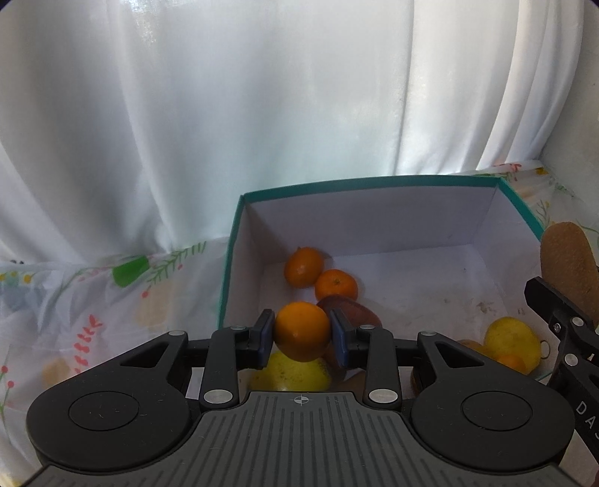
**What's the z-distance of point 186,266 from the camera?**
34.1 centimeters

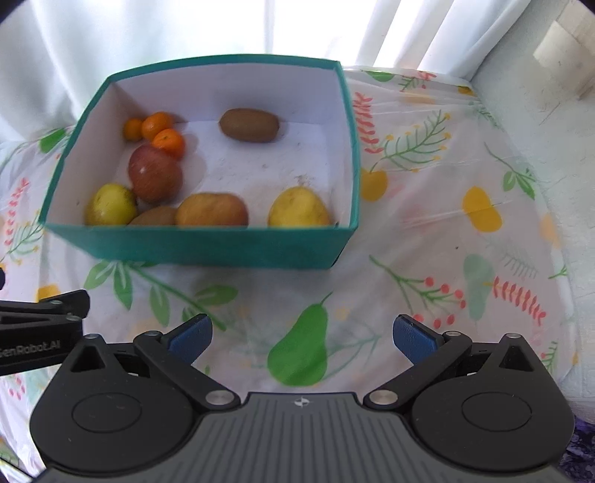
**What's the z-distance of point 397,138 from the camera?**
34.9 centimeters

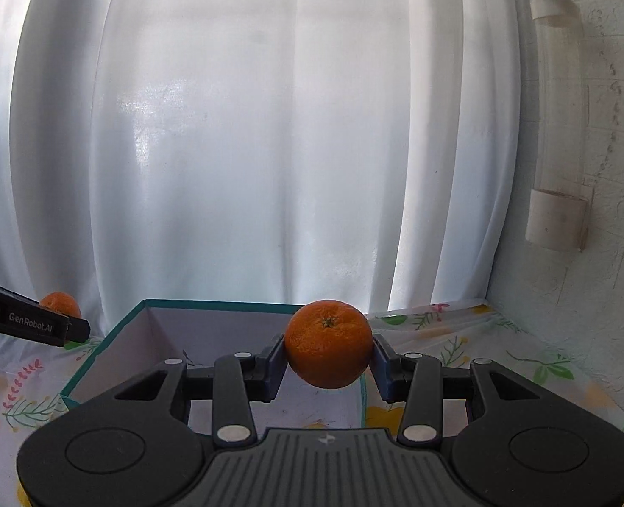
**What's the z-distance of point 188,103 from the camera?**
37.2 centimeters

